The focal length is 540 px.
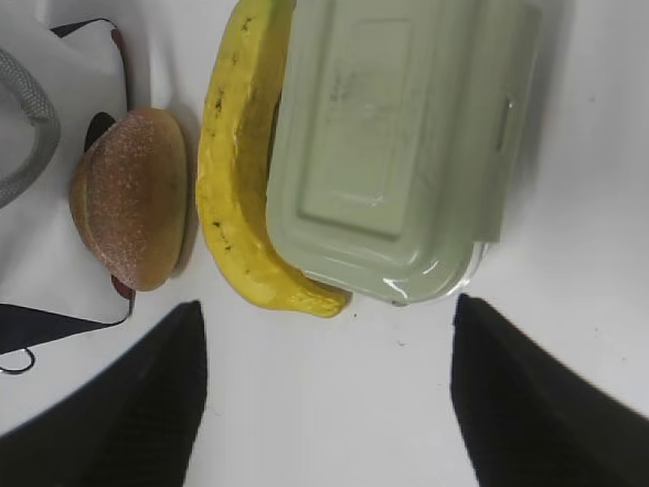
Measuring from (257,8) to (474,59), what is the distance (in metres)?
0.148

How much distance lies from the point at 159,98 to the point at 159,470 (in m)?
0.344

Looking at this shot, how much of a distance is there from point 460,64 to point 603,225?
90 mm

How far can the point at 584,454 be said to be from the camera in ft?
0.216

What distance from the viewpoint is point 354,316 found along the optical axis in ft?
0.957

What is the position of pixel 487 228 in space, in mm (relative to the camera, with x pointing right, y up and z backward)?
(59, 6, -197)

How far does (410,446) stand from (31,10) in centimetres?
50.2

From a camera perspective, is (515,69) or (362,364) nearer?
(515,69)

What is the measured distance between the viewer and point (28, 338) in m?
0.387

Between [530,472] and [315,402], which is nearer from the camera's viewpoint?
[530,472]

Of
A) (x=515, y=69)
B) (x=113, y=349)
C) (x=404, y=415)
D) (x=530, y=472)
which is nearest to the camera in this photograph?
(x=530, y=472)

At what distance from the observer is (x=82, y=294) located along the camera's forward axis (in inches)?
14.80

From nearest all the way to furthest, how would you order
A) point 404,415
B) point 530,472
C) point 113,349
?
point 530,472, point 404,415, point 113,349

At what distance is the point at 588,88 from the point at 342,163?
10.6 centimetres

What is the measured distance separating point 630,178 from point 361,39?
0.395 feet

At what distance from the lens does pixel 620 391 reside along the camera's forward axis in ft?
0.709

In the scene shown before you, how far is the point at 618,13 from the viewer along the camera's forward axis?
8.47 inches

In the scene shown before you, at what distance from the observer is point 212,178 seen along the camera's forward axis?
0.302m

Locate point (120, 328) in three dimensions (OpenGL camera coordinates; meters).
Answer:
(-0.156, -0.065, -0.422)

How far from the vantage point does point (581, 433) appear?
2.79 inches

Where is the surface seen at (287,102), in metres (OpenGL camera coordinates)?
(-0.017, 0.063, -0.240)

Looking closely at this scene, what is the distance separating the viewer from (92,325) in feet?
1.304
